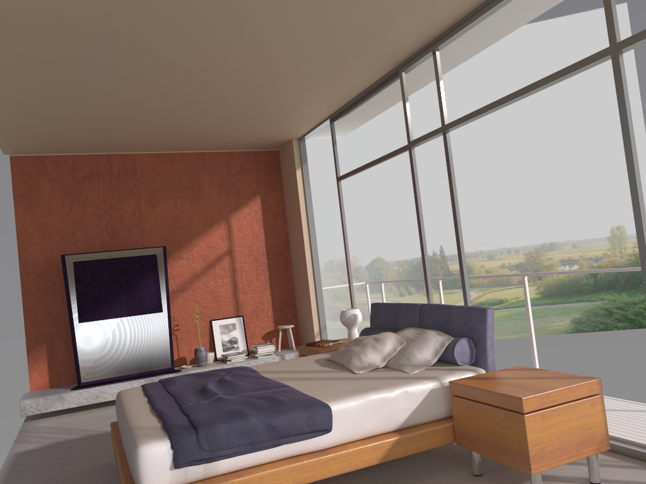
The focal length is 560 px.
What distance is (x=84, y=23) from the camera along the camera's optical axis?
149 inches

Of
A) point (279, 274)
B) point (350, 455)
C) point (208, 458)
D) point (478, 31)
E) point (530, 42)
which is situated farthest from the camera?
point (530, 42)

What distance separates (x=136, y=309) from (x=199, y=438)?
14.1 ft

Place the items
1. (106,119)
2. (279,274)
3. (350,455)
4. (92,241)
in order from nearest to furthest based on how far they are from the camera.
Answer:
(350,455) → (106,119) → (92,241) → (279,274)

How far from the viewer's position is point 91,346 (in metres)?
6.58

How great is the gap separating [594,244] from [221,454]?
876 inches

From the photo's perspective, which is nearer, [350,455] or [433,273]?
[350,455]

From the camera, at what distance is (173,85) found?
5.12m

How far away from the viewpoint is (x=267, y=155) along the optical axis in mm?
8154

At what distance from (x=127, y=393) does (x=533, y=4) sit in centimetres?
428

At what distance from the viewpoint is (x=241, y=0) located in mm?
3708

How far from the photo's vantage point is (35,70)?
4451mm

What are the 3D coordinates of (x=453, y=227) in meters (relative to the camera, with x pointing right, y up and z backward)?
(5.49, 0.60, -23.60)

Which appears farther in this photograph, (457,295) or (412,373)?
(457,295)

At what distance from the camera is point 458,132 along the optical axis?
2361cm

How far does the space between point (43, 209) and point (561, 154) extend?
67.3 ft

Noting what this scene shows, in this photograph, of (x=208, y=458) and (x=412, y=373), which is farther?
(x=412, y=373)

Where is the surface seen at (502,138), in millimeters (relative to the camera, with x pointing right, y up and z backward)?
(7413, 4286, -23105)

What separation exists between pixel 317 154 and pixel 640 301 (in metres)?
14.5

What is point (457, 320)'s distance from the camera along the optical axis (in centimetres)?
407

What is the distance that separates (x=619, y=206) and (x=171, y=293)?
65.3ft

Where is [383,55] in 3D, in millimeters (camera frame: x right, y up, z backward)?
(535, 1660, -4965)

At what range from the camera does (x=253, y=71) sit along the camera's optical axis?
5006mm
